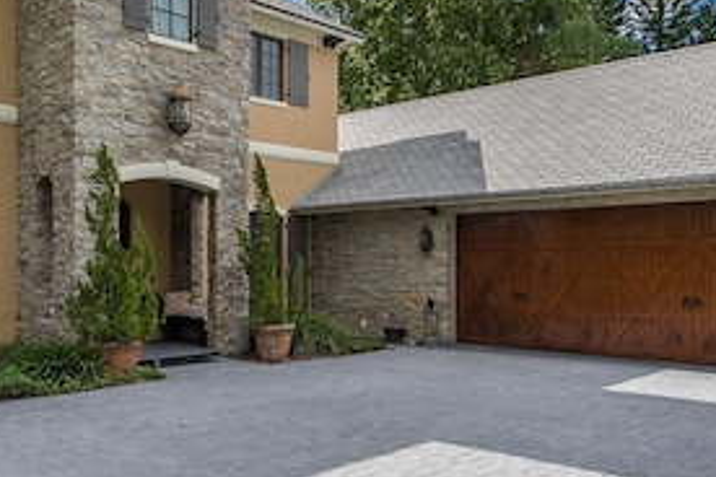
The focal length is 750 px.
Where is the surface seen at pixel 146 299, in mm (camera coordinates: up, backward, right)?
(-843, -10106, -2918)

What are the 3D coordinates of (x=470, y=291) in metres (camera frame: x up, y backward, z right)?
(-1.02, -14.27, 2.08)

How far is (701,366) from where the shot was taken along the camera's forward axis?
11.6m

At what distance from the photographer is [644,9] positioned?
1280 inches

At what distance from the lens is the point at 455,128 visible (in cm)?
1622

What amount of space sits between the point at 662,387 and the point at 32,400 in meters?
7.74

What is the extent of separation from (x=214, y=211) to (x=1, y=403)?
16.3ft

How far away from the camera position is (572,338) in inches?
515

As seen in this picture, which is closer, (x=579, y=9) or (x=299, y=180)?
(x=299, y=180)

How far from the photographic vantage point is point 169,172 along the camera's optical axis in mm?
11410

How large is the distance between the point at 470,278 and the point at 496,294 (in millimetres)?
609

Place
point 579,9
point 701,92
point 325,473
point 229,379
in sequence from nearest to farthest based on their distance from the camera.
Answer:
point 325,473
point 229,379
point 701,92
point 579,9

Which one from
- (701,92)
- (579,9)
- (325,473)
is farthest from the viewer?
(579,9)

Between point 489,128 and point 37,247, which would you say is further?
point 489,128

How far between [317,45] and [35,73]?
259 inches

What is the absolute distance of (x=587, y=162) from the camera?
41.2 ft

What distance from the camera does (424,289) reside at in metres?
14.5

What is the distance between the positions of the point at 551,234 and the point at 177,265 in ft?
23.9

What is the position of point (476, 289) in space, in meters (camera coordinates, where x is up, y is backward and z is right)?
(-0.96, -14.21, 2.17)

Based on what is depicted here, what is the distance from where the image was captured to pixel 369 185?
15.1 m

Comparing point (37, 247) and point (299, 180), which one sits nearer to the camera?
point (37, 247)

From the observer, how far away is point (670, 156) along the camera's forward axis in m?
11.7

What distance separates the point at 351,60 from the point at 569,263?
1627 centimetres
